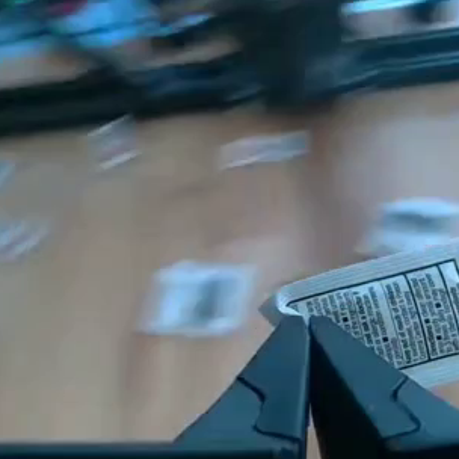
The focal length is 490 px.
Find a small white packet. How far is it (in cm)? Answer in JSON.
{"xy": [198, 302], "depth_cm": 33.0}
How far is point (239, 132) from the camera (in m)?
0.457
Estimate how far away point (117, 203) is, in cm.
40.6
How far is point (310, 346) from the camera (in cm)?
8.9
